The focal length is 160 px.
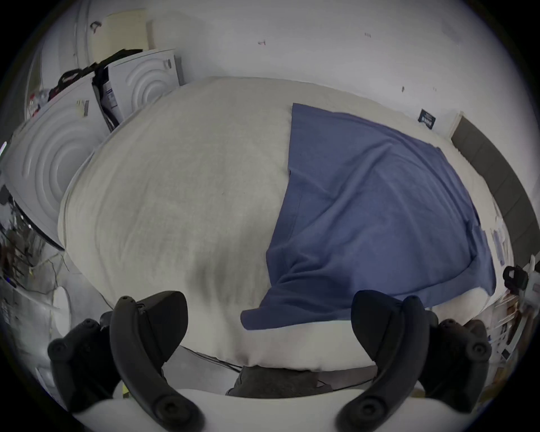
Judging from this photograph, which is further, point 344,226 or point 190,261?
point 344,226

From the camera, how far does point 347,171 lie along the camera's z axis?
0.763 feet

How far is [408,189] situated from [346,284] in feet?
0.72

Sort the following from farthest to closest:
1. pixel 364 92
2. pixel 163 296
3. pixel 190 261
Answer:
pixel 364 92 > pixel 190 261 > pixel 163 296

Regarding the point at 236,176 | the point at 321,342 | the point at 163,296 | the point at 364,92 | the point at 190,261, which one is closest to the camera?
the point at 163,296

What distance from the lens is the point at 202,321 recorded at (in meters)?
0.12

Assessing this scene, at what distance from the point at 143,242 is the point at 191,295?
0.10 m

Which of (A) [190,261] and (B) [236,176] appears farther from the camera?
(B) [236,176]

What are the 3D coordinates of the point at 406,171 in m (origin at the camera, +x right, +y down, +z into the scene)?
(0.279, -0.093, 0.241)

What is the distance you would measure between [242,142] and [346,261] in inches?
9.72

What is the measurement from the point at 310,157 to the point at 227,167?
0.13 metres

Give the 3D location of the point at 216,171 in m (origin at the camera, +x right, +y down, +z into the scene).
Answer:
(-0.079, -0.067, 0.222)

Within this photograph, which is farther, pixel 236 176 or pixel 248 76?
pixel 248 76

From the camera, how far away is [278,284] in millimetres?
142

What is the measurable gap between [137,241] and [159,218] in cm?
4.3

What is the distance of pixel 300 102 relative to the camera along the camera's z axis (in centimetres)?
40.8

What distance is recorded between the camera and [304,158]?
0.24 m

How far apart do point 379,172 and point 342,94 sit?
0.65 m

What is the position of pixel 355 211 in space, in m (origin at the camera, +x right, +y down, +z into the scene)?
(0.109, -0.006, 0.188)

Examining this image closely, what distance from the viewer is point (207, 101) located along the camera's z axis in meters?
0.41

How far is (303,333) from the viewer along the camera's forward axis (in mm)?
124

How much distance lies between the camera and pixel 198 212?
0.18m

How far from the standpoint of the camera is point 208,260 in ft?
0.51
